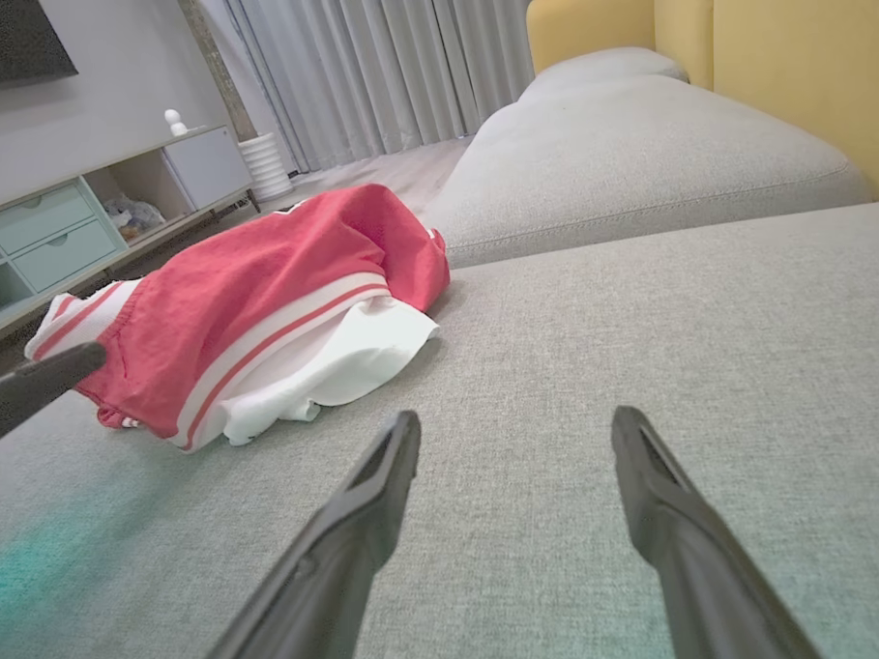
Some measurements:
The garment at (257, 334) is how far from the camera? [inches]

9.6 in

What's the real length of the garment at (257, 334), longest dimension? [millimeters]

197 mm

